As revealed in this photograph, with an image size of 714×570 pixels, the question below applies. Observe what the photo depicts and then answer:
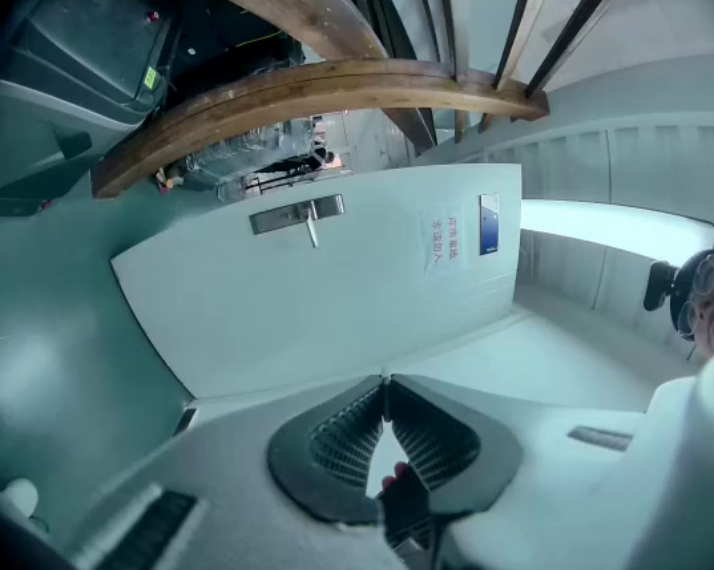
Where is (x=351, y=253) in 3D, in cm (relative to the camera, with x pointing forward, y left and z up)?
(78.1, 2.2, 12.5)

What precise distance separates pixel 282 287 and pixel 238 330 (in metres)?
0.30

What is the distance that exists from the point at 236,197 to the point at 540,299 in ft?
11.27

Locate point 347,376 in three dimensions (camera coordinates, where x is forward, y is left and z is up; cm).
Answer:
(101.2, 5.5, -48.5)

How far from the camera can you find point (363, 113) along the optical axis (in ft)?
9.33

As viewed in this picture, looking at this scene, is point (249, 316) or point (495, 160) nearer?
point (249, 316)

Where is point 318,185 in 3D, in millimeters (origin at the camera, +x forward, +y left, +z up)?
(667, 141, 353)

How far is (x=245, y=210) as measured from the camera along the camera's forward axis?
2.171ft

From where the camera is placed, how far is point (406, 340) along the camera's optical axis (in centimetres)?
98.4

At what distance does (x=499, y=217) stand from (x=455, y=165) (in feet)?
1.14

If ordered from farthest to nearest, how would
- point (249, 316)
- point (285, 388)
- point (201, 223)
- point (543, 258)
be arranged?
point (543, 258)
point (285, 388)
point (249, 316)
point (201, 223)

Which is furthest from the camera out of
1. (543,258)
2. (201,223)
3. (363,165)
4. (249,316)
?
(363,165)

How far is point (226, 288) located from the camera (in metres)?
0.76

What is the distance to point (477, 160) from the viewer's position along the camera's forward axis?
135.4cm

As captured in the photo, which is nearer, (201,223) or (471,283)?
(201,223)

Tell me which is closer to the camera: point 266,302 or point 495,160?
point 266,302

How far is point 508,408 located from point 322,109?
3.220ft

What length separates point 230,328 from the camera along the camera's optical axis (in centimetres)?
82.6

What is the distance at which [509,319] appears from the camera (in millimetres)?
1024

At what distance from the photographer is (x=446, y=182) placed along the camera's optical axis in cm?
71.5

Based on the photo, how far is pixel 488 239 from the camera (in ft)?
2.75

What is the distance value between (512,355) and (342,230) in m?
1.01

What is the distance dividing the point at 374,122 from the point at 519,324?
3685mm
